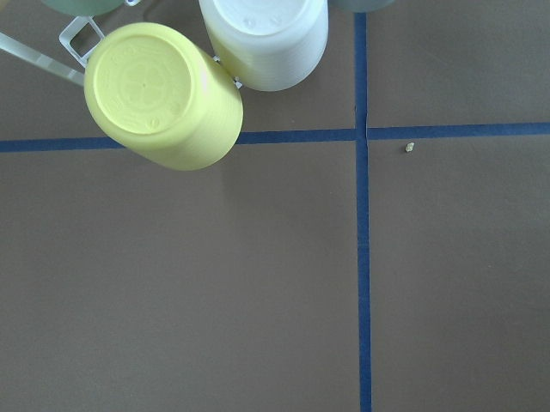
camera to the spot at pixel (77, 251) distance pls
=> ~34.3 centimeters
How far off is the spot at pixel (108, 249) from whoever took this picture?
=> ~34.2 centimeters
how far is it the spot at pixel (397, 154) to the spot at pixel (77, 251)
=> ~28.3 centimeters
Is the separation between the spot at pixel (340, 183) and the camera under 20 centimeters? Return a boolean.
=> False
What's the camera's distance to the spot at pixel (368, 380)?
=> ~34.5 centimeters
Can you estimate how far the spot at pixel (340, 183) is from the spot at pixel (24, 234)?
=> ~27.4 centimeters
Judge whether the spot at pixel (397, 154) lies more than 70 centimeters away from the camera. Return a boolean.
=> False
